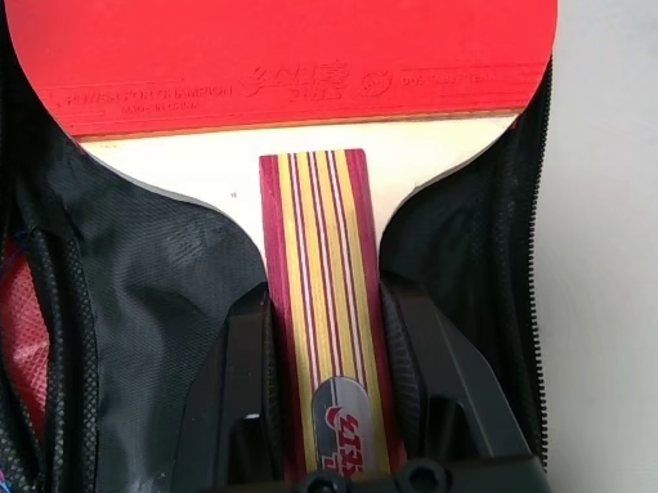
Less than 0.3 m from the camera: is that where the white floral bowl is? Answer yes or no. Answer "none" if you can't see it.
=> none
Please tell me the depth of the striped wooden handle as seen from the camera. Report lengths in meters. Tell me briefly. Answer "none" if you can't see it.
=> 0.104 m, roughly.
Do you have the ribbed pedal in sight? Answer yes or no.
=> no
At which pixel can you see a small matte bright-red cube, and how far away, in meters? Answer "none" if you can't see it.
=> none
